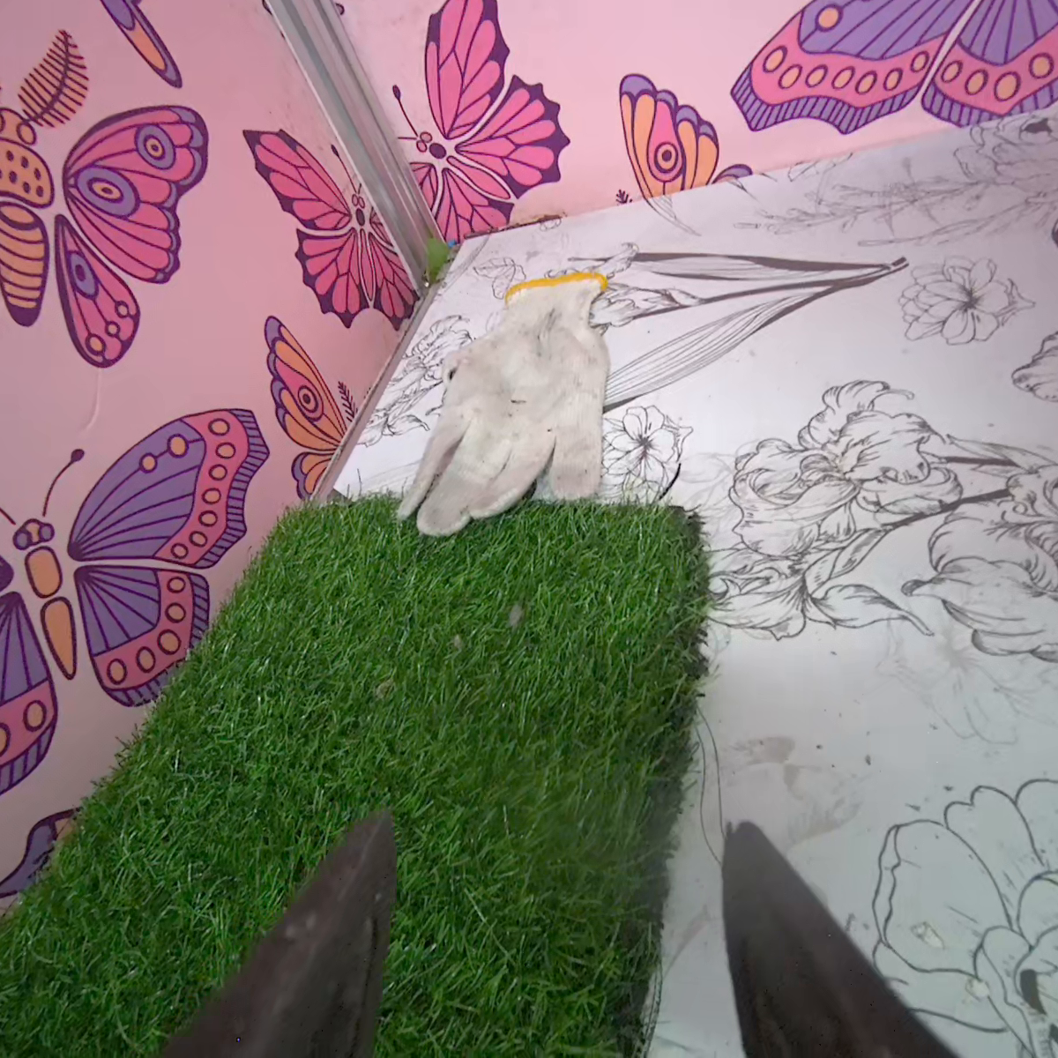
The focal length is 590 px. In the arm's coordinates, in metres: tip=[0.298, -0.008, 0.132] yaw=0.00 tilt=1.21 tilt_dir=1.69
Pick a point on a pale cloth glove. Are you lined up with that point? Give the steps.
Pale cloth glove: pixel (525, 380)
Spot straight below the gripper: (683, 962)
Offset right in the picture ~ -0.059 m
Offset up in the picture ~ 0.287 m
Picture right, in the arm's axes = (cos(yaw), sin(yaw)) = (cos(0.00), sin(0.00)) = (1.000, 0.000)
Picture up, in the arm's axes = (-sin(yaw), cos(yaw)) = (0.000, 1.000)
Move = offset right * picture right + offset up * picture up = -0.059 * (1.000, 0.000) + 0.287 * (0.000, 1.000) = (-0.059, 0.287) m
Target = tip + move = (0.298, -0.008) + (-0.059, 0.287) = (0.239, 0.279) m
Length of the move = sqrt((-0.059)**2 + 0.287**2) = 0.293 m
Lined up (within 0.02 m)? 0.293 >= 0.02, so no
